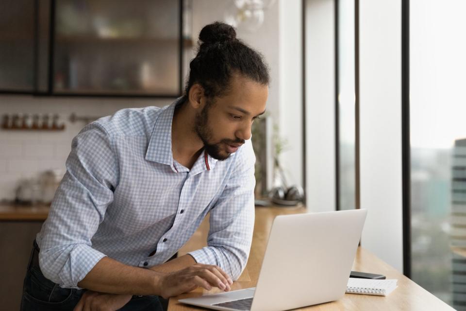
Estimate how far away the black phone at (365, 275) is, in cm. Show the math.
Edges: (350, 274), (385, 277)
Physical size parallel to the image plane ≈ 10.7 cm
Apparent size = sqrt((385 - 350)^2 + (277 - 274)^2) = 35 px
Focal length ≈ 550 px
Depth = focal length * physical size / apparent size = 550 * 10.7 / 35 = 168.1 cm
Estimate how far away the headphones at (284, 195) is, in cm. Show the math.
Edges: (269, 198), (303, 194)
Physical size parallel to the image plane ≈ 22.7 cm
Apparent size = sqrt((303 - 269)^2 + (198 - 194)^2) = 34 px
Depth = focal length * physical size / apparent size = 550 * 22.7 / 34 = 367.2 cm
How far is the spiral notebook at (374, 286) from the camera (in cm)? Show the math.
Edges: (346, 286), (396, 287)
Physical size parallel to the image plane ≈ 13.6 cm
Apparent size = sqrt((396 - 346)^2 + (287 - 286)^2) = 50 px
Depth = focal length * physical size / apparent size = 550 * 13.6 / 50 = 149.6 cm
